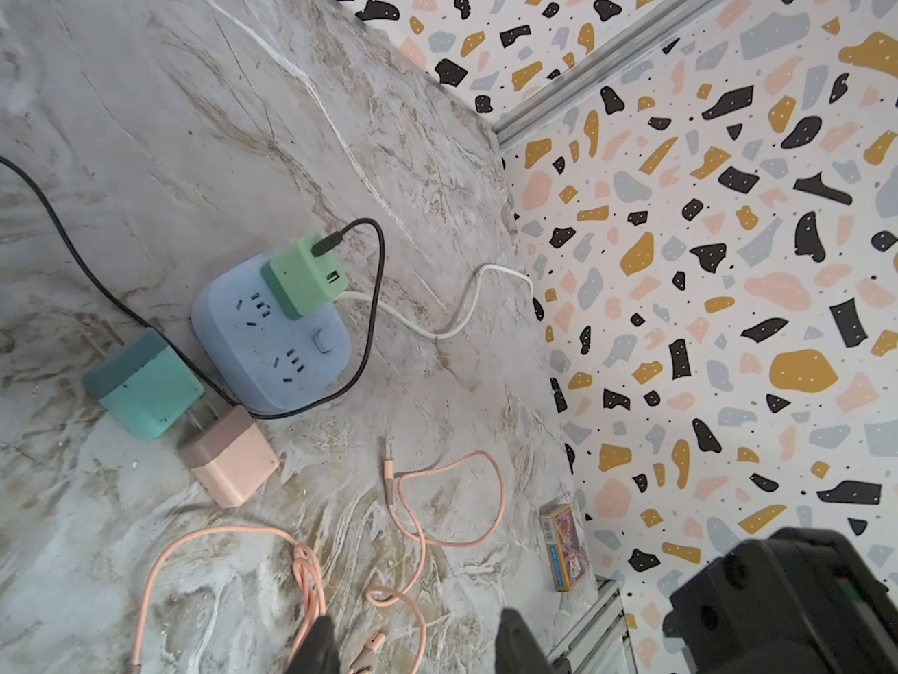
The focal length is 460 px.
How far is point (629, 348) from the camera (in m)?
0.71
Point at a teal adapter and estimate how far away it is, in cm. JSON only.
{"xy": [142, 382], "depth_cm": 24.6}
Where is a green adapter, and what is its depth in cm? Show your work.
Pixel: (307, 283)
Edges: (274, 295), (336, 257)
Size in the image = √((336 − 274)² + (295 − 257)²) = 73 px
Actual size ≈ 4.9 cm
Depth = focal length × actual size / size in the image = 460 × 4.9 / 73 = 30.9 cm
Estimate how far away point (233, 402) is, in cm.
29.8
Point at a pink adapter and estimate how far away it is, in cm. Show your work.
Pixel: (228, 457)
Edges: (209, 429), (257, 489)
Size in the image = √((257 − 209)² + (489 − 429)²) = 77 px
Actual size ≈ 4.4 cm
Depth = focal length × actual size / size in the image = 460 × 4.4 / 77 = 26.3 cm
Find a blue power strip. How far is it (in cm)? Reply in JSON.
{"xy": [232, 348], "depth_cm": 28.8}
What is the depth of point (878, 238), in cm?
55.1
